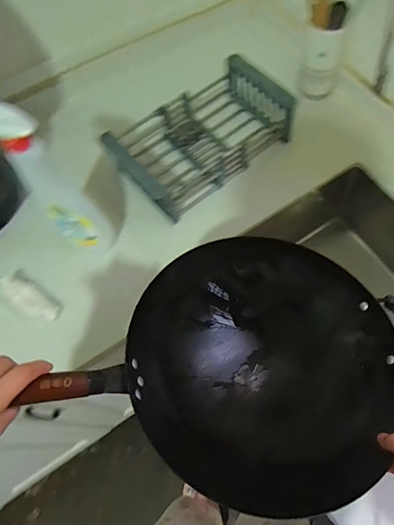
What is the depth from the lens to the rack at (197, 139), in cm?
74.4
